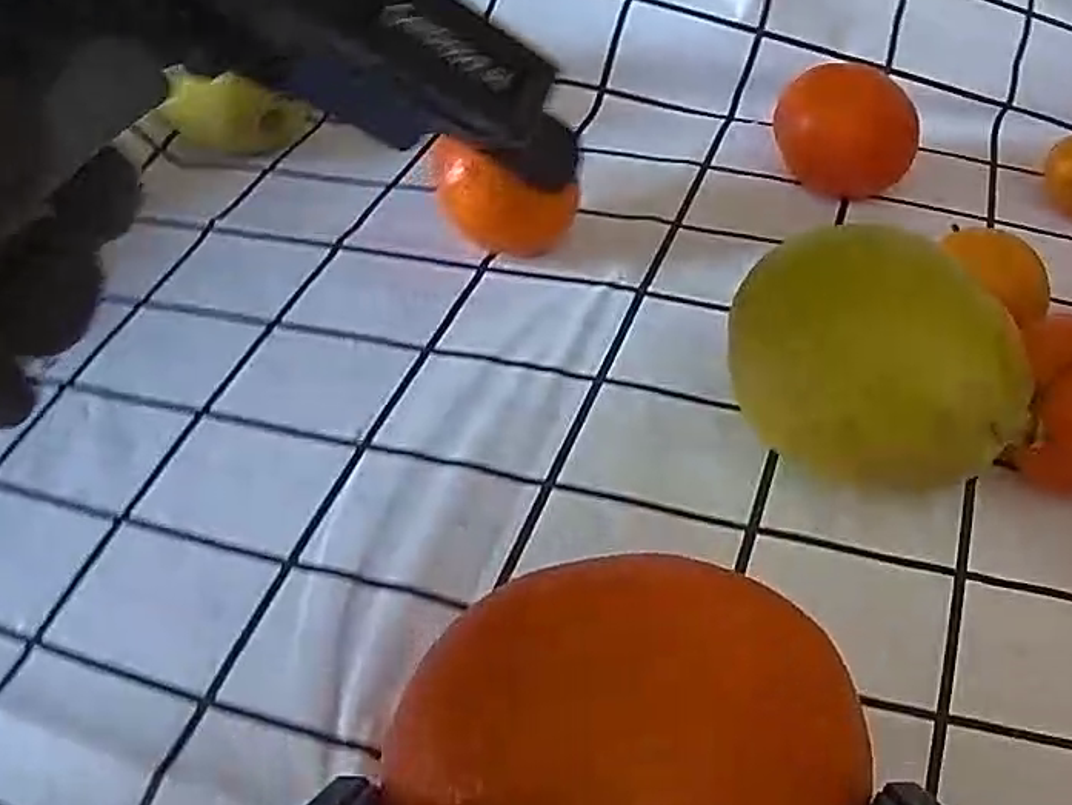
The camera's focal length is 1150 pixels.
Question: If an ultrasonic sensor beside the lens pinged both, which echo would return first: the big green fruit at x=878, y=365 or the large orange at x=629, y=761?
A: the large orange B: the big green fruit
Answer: A

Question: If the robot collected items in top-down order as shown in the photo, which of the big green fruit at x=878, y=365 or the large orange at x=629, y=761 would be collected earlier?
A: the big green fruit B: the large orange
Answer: A

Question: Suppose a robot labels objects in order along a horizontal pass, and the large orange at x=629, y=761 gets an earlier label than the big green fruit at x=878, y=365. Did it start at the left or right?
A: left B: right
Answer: A

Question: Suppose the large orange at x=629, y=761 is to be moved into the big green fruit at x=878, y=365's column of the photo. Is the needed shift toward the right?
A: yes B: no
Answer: A

